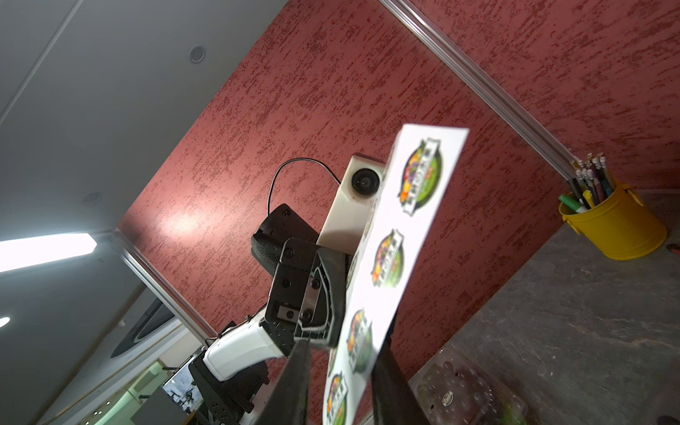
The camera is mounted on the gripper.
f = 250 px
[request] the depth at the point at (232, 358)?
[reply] 14.3 in
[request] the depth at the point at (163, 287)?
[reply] 30.3 in
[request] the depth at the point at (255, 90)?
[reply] 29.1 in
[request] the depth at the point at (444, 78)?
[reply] 27.4 in
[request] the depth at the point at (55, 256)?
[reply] 23.4 in
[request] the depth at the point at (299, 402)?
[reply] 3.0 in
